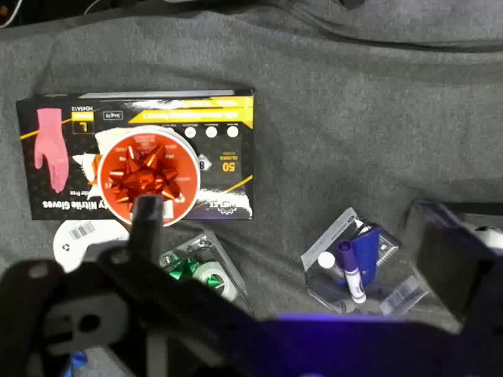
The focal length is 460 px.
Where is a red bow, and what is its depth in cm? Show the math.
Pixel: (144, 176)
Edges: (111, 182), (170, 168)
Size in pixels = √((170 - 111)² + (182 - 168)²) = 61 px
Real size ≈ 5.8 cm
Distance from the camera = focal length · real size / size in pixels = 460 · 5.8 / 61 = 43.7 cm
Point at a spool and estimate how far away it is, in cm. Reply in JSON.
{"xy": [184, 154], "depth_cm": 43.3}
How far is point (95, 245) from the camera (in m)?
0.527
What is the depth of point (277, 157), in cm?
51.6
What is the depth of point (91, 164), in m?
0.468
